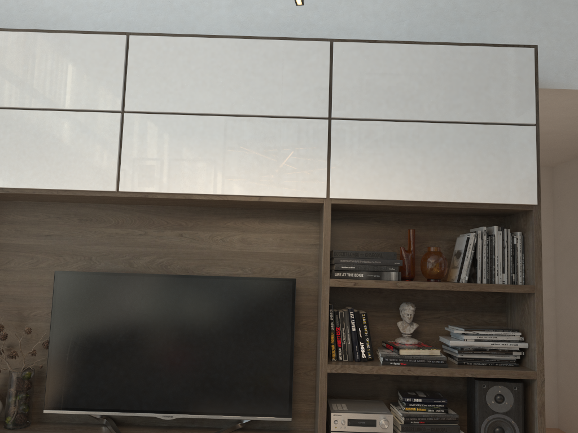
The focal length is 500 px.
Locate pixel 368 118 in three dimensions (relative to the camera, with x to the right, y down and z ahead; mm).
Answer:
(385, -472, 2414)

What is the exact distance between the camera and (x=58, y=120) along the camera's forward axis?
241 centimetres

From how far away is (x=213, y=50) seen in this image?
2.45 meters

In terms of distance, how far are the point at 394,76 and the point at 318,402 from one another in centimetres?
159

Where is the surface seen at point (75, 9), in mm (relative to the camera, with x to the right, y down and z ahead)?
(-1207, -1172, 2828)

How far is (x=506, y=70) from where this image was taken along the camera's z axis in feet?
8.00

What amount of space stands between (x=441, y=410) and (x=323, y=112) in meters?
1.53

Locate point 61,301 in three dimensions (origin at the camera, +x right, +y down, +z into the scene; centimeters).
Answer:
(-114, 43, 251)

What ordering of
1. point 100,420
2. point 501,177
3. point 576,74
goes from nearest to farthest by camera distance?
point 501,177 → point 100,420 → point 576,74

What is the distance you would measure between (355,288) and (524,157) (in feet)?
3.46

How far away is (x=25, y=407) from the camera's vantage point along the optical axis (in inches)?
97.5

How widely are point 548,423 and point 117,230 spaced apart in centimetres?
416

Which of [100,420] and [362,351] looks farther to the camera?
[100,420]

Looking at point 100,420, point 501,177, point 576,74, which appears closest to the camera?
point 501,177

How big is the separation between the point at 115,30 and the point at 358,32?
1368mm

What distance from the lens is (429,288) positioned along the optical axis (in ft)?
7.69

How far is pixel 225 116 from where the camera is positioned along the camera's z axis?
241 centimetres

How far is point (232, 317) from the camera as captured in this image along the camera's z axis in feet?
8.22

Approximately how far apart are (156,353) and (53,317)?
1.80 ft

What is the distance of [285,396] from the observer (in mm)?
2465

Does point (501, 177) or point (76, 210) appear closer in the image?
point (501, 177)

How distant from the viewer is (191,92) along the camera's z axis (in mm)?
2424
